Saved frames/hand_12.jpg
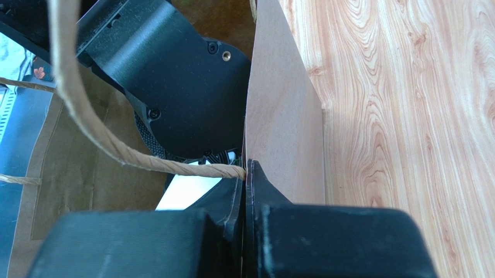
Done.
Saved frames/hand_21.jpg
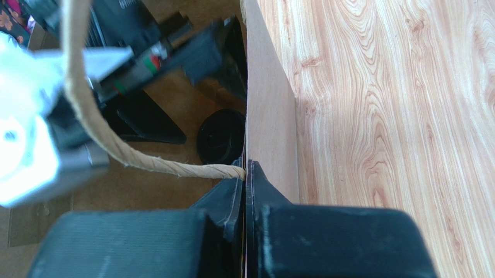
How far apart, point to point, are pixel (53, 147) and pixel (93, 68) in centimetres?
roughly 5.9 cm
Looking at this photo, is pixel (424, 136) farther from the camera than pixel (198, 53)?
yes
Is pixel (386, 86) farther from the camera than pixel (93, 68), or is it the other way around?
pixel (386, 86)
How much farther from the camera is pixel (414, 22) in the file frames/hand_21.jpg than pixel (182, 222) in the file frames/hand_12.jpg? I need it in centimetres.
38.3 cm
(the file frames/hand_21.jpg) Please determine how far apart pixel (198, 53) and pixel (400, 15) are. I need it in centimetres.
roughly 45.4 cm
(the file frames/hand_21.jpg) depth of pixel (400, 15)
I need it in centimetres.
roughly 42.5 cm
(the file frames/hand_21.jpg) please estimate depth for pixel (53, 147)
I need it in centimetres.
roughly 8.7 cm
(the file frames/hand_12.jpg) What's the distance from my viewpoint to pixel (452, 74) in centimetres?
roughly 39.2 cm
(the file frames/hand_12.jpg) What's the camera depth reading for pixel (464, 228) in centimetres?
roughly 33.1 cm
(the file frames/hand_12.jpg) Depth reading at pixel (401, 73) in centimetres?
roughly 41.4 cm
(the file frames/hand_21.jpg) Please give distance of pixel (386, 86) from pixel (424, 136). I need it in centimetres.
roughly 9.5 cm
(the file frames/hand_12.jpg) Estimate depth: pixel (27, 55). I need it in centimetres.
roughly 68.3 cm
